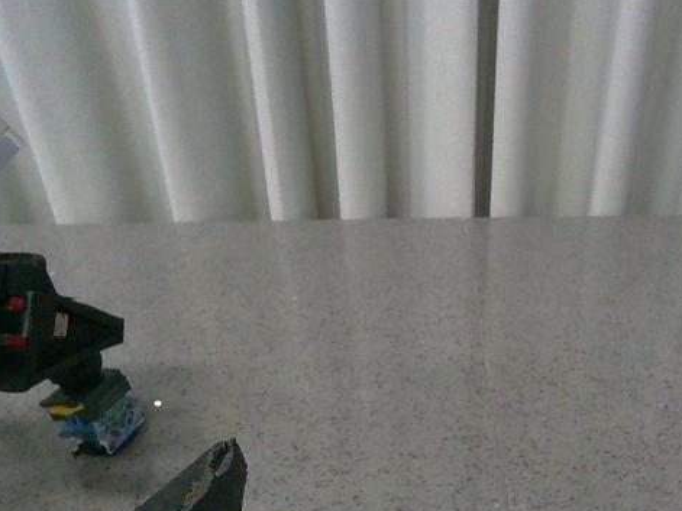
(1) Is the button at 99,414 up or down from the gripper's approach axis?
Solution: down
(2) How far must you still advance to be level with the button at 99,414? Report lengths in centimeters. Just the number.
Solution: 16.6
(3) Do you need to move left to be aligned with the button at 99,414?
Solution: Yes
